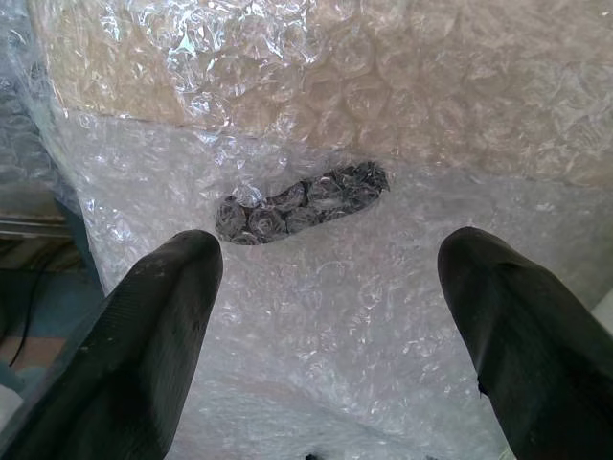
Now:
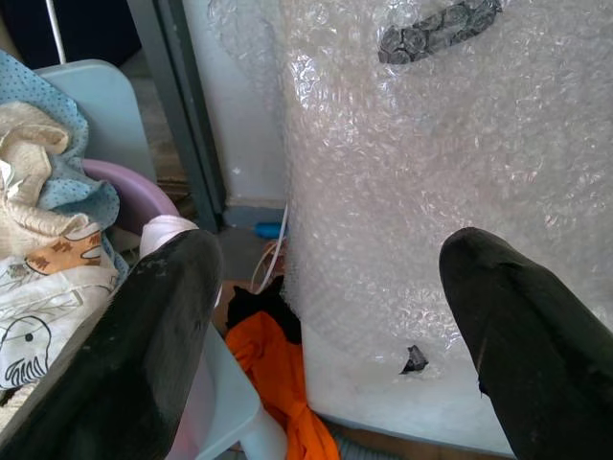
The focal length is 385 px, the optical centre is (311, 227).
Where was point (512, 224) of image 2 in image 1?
[417, 408]
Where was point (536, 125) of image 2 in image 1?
[443, 312]
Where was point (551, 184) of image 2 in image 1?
[462, 370]
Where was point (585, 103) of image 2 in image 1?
hidden
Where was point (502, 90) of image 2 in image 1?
[397, 274]
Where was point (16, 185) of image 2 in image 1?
out of view
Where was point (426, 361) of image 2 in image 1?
out of view
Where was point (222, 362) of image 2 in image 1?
out of view
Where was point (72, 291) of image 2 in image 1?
out of view
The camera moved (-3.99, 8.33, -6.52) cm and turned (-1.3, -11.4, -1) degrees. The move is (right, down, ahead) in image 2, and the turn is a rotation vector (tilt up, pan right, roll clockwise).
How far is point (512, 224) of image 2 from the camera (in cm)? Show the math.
Match in image 1: (417, 408)
Lens distortion: small
Corrected for the turn = (417, 408) rotated by (1.3, 11.4, 1) degrees = (500, 414)
Parallax in y = 414 - 224 = 190 px
Pixels from centre = 414 - 227 = 187 px
Depth = (focal length · move down - pixels from centre · move ahead) / parallax = (385 · 8.33 - 187 · (-6.52)) / 190 = (3207.05 - (-1219.24)) / 190 = 4426.29 / 190 = 23.3 cm
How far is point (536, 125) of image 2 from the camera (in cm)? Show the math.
Match in image 1: (443, 312)
Lens distortion: small
Corrected for the turn = (443, 312) rotated by (1.3, 11.4, 1) degrees = (534, 314)
Parallax in y = 314 - 125 = 189 px
Pixels from centre = 314 - 227 = 87 px
Depth = (focal length · move down - pixels from centre · move ahead) / parallax = (385 · 8.33 - 87 · (-6.52)) / 189 = (3207.05 - (-567.24)) / 189 = 3774.29 / 189 = 20.0 cm
